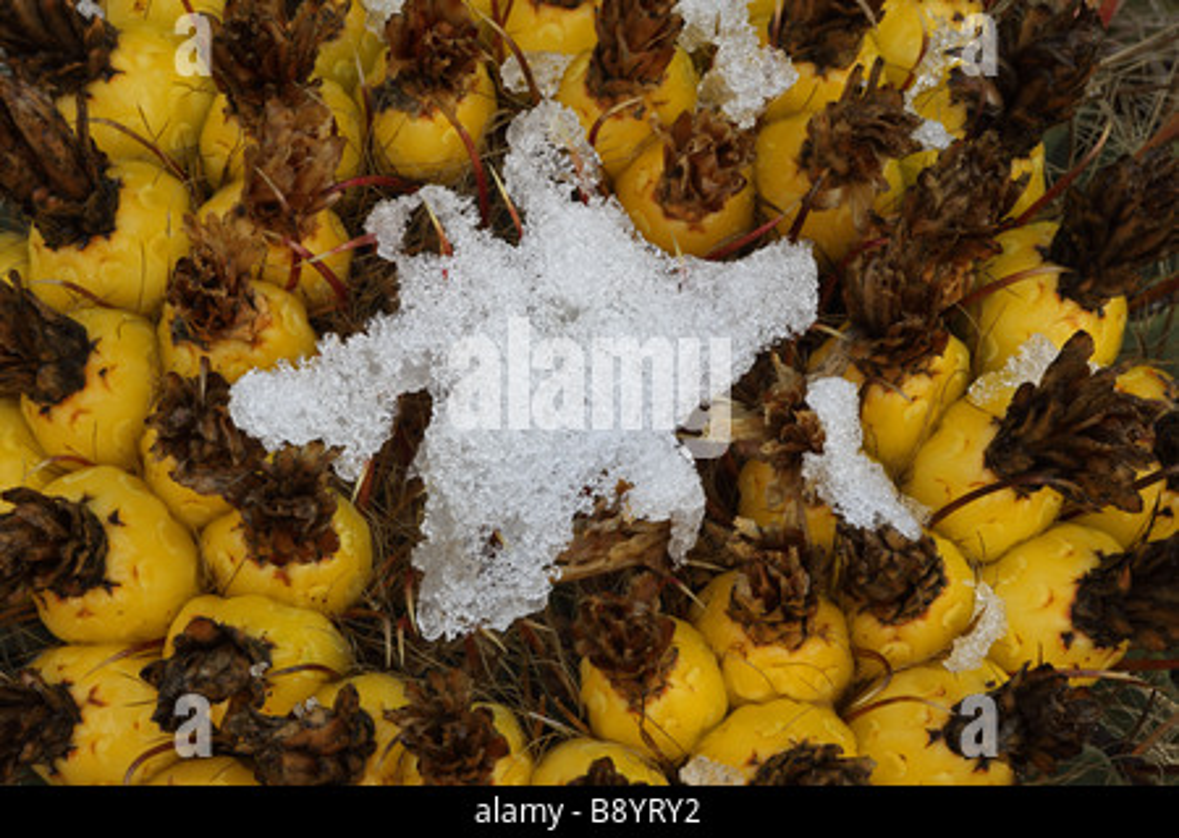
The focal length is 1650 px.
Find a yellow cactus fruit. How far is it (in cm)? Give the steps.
Location: (252, 653)
Edges: (161, 658), (349, 650)
Span in pixels = sqrt((349 - 161)^2 + (658 - 650)^2) = 188 px
Physical span ≈ 2.9 cm
Distance = focal length * physical span / span in pixels = 1650 * 2.9 / 188 = 25.5 cm
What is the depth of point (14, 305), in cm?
25.2
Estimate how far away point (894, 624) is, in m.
0.257
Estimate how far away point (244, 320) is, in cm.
25.5
